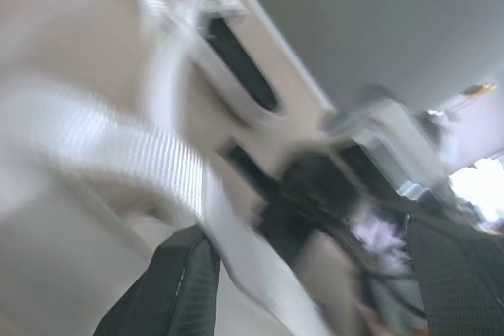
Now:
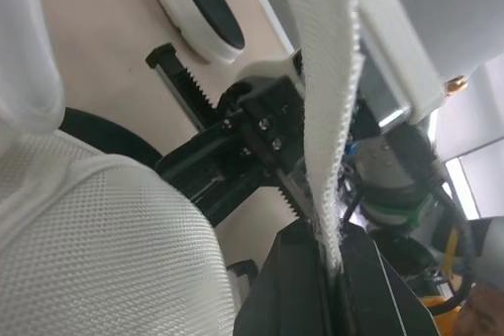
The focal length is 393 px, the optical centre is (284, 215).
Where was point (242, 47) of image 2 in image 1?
[279, 111]
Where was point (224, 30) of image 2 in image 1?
[262, 98]
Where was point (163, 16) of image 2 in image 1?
[214, 96]
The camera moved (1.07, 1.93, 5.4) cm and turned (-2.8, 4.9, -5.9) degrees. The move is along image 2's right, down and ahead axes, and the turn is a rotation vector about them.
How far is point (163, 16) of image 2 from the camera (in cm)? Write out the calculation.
In image 1: (214, 96)
Lens distortion: small
Corrected for the turn = (214, 96) rotated by (2.8, -4.9, 5.9) degrees = (191, 64)
Parallax in y = 64 - 16 = 48 px
Pixels from centre = 64 - 215 = -151 px
Depth = (focal length * move down - pixels from centre * move ahead) / parallax = (393 * 1.93 - (-151) * 5.4) / 48 = (758.49 - (-815.4)) / 48 = 1573.89 / 48 = 32.8 cm
